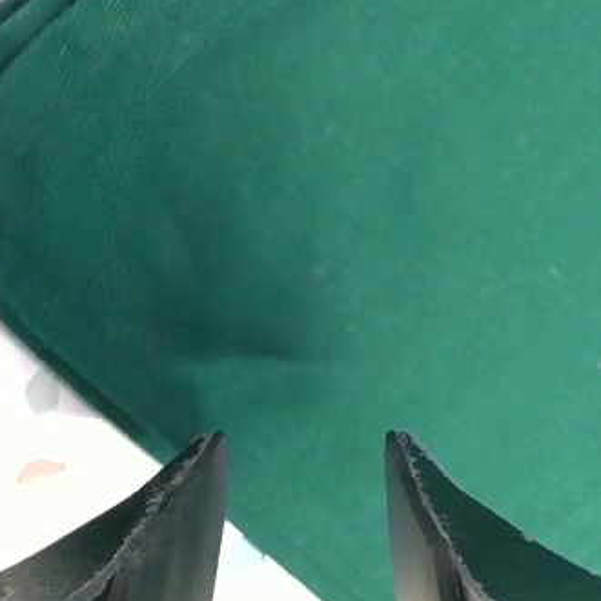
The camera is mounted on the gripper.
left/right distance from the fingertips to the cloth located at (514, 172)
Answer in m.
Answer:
0.05 m to the right
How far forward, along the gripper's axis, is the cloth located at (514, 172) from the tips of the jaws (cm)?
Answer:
about 5 cm
